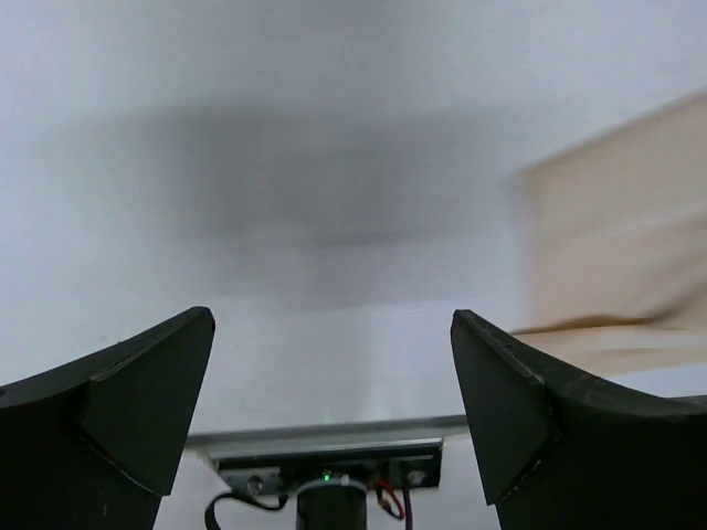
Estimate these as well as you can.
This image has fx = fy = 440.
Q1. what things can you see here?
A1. two black gripper fingers, a pale surface, a beige creased sheet of some material, and a dark device with wires and a green light.

Q2. checking depth order, pixel <255, 113> or pixel <371, 242> nearer the camera?
A2. Pixel <255, 113>.

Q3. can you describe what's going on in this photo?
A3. a black two-fingered gripper is held open over a plain, pale surface with a soft shadow on it. a beige, creased piece of what looks like cloth or paper comes in from the right side. at the bottom there's a dark bit of hardware with some wires and a small green light.

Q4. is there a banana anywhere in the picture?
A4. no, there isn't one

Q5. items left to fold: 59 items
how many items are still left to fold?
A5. 59 items

Q6. How far is the point at <619, 266> from where the picture was taken? Round it. Say it as you would aloud.
A6. Twenty-two centimetres.

Q7. What's the camera's distance to pixel <463, 268>? Round it. Say it as you would aloud.
A7. Twenty-two centimetres.

